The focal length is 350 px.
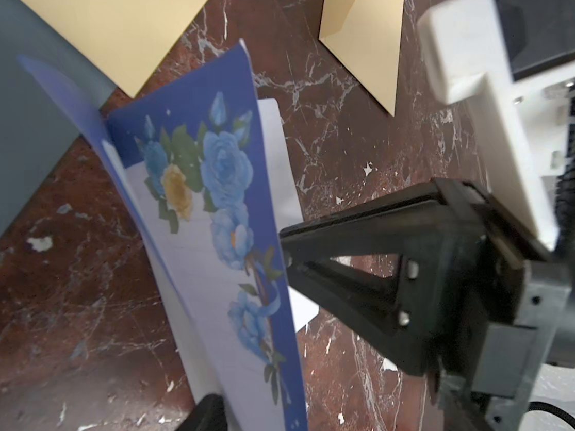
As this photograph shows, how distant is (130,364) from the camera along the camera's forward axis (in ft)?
0.48

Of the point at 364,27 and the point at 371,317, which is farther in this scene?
the point at 364,27

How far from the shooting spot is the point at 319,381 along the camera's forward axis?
225mm

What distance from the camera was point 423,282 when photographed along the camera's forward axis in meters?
0.13

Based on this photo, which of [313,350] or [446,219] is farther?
[313,350]

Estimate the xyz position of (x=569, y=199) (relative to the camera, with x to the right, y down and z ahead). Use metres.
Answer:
(0.100, -0.005, 0.110)

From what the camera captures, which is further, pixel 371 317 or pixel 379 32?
pixel 379 32

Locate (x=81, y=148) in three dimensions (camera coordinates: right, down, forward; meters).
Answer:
(-0.073, -0.023, 0.139)

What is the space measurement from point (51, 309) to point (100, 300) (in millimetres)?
14

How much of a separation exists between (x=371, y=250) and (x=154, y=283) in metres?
0.09

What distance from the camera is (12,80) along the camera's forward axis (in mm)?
125

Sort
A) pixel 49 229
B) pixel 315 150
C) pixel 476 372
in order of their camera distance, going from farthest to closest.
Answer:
pixel 315 150
pixel 49 229
pixel 476 372

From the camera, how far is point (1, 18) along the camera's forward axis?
0.406 feet

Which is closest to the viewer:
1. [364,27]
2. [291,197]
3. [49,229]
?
[49,229]

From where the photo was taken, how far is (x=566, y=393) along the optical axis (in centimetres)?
55.4

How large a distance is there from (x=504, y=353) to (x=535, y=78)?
8.5cm

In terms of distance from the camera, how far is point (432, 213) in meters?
0.13

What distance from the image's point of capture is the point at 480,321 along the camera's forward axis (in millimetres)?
108

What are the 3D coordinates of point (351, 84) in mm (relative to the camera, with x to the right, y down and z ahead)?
(52, -98, 271)

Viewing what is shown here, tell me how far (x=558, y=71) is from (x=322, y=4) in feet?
0.61

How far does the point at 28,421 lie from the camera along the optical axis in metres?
0.12

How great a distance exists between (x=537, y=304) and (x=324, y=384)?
0.16 meters
